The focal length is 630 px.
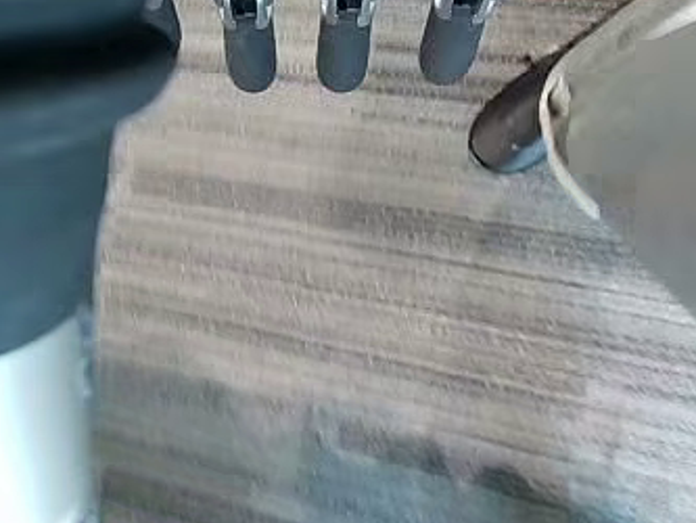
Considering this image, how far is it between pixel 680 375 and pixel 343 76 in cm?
50.0

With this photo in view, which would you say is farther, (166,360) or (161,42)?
(166,360)

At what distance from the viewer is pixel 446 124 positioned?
58.3cm

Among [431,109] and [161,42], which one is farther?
[431,109]

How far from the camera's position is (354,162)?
1.942 ft

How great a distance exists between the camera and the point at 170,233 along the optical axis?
0.616m

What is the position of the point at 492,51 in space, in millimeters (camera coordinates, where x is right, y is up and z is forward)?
(132, 195, 582)

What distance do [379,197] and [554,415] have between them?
241 millimetres

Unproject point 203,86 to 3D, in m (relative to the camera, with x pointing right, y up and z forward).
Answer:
(-0.144, 0.175, 0.608)

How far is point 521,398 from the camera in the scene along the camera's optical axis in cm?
58.4

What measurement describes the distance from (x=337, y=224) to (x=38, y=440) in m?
0.526

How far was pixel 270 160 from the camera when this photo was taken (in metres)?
0.602

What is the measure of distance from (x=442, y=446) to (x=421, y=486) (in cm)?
4.1

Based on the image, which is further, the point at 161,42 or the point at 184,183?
the point at 184,183

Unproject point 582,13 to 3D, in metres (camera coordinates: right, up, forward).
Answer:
(0.209, 0.223, 0.571)

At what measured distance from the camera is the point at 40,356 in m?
0.070

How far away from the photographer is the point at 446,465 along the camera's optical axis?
0.597 meters

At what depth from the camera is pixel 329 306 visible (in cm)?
60.1

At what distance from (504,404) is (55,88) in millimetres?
573

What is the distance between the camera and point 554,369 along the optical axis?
0.580 m

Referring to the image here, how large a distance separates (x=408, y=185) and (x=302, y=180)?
0.101 meters
